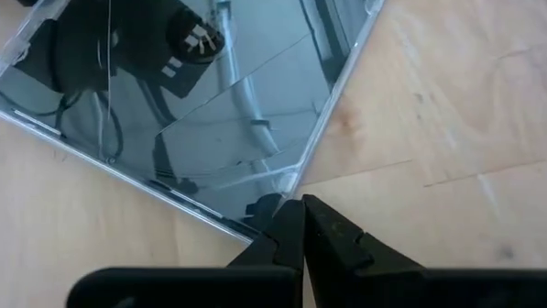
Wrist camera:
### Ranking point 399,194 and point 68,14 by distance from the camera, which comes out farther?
Point 68,14.

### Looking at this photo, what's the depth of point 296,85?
About 5.1 in.

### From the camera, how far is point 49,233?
About 4.9 in.

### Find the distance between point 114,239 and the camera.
About 4.8 in.

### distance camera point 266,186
About 4.8 in.

